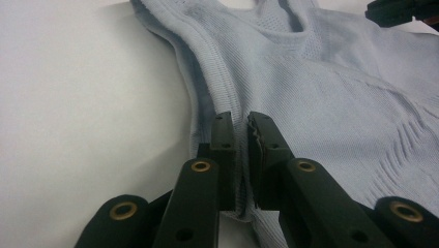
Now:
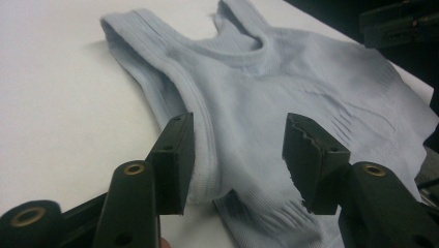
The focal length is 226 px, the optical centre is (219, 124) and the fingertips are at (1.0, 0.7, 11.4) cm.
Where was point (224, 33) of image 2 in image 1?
[263, 6]
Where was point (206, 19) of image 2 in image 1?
out of view
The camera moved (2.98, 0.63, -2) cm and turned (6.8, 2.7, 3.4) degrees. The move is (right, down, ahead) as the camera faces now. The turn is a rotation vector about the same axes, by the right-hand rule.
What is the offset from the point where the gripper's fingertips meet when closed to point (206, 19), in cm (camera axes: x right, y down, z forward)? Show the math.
In image 1: out of view, so can't triangulate
Depth: about 31.9 cm
Right of the camera: about -1.9 cm
Down from the camera: about -15.0 cm
Offset = (right, down, depth) - fingertips = (-1.9, -15.0, 31.9) - (1.0, 0.7, 11.4) = (-2.9, -15.7, 20.5) cm
Between the fingers? no
